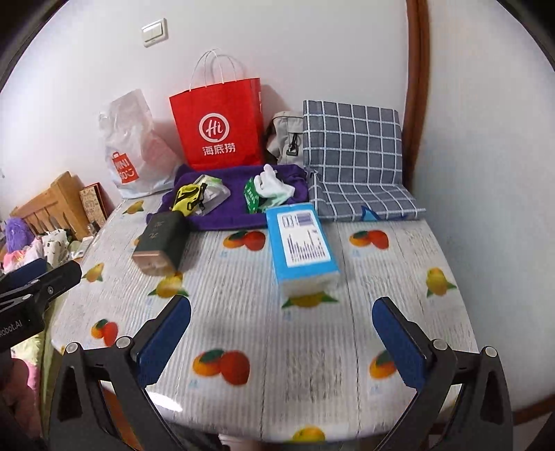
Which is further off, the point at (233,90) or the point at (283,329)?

The point at (233,90).

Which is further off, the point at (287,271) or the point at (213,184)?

The point at (213,184).

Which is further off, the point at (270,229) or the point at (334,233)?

The point at (334,233).

